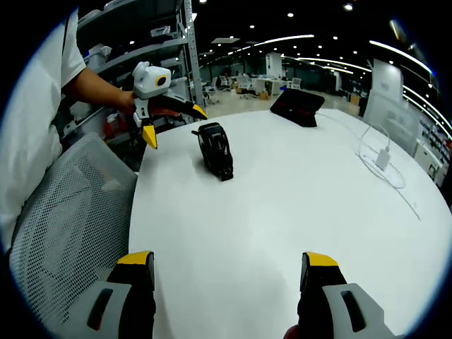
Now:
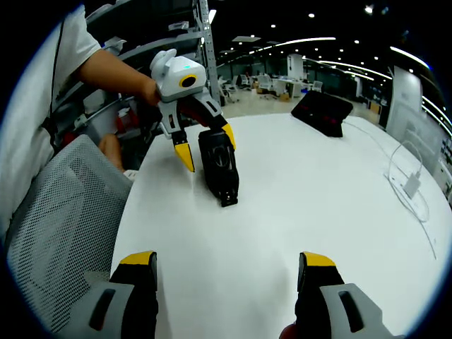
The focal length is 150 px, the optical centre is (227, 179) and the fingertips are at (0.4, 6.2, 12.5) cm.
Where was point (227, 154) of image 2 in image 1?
[223, 139]
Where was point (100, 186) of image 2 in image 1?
[109, 180]
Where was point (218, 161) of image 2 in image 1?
[217, 145]
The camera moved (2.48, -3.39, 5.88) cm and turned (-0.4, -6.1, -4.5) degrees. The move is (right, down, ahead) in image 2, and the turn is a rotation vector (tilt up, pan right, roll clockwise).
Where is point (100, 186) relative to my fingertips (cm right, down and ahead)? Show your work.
Match in image 1: (109, 180)
Lens distortion: too large to triangulate
Depth ≈ 21.2 cm
Right of the camera ≈ -24.7 cm
Down from the camera ≈ 1.4 cm
Offset = (right, down, depth) - fingertips = (-24.7, 1.4, 21.2) - (0.4, 6.2, 12.5) = (-25.1, -4.8, 8.7) cm
Between the fingers? no
